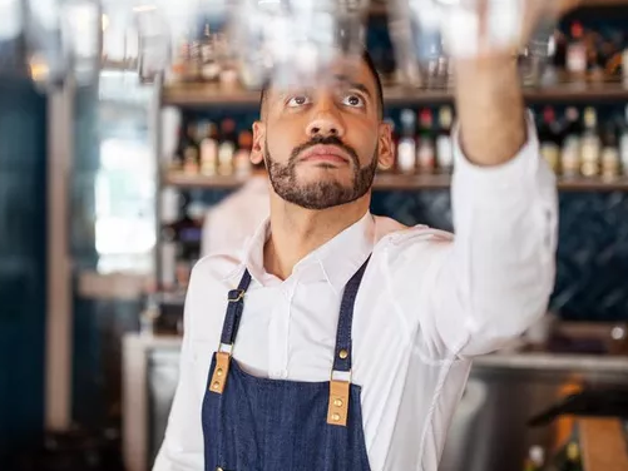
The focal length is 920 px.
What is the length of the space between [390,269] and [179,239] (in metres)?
3.74

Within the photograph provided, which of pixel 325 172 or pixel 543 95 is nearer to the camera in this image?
pixel 325 172

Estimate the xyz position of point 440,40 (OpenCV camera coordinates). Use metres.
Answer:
(0.13, -0.20, 0.94)

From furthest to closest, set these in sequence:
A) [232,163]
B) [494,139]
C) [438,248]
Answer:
[232,163], [438,248], [494,139]

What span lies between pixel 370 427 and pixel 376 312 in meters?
0.19

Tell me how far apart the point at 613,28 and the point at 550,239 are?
4181 mm

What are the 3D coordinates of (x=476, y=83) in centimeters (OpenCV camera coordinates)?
(17, -16, 98)

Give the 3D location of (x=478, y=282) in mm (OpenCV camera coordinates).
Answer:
(204, 58, 1159)

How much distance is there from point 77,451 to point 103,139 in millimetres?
1986

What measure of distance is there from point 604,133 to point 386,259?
3.63 meters

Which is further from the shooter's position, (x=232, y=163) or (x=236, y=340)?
(x=232, y=163)

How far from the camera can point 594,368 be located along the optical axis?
13.7 feet

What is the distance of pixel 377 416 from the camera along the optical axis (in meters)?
1.50

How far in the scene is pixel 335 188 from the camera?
152 centimetres

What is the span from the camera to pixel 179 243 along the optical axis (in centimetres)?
523

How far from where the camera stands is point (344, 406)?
58.9 inches

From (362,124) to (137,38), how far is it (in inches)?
19.5

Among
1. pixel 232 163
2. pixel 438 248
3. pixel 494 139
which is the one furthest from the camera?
pixel 232 163

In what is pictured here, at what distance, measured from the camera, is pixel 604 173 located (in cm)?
462

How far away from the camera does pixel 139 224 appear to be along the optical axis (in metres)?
5.73

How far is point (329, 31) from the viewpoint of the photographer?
1056 millimetres

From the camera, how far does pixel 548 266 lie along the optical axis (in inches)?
44.7
